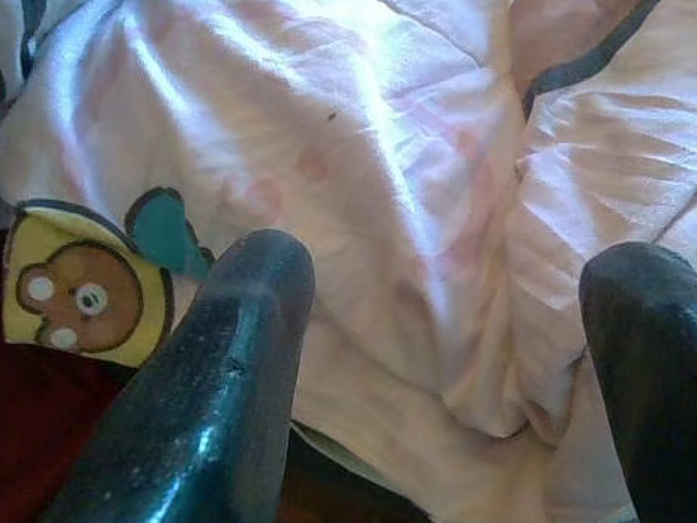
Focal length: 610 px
**Point to a quilt. If it isn't there, say "not visible".**
(x=371, y=102)

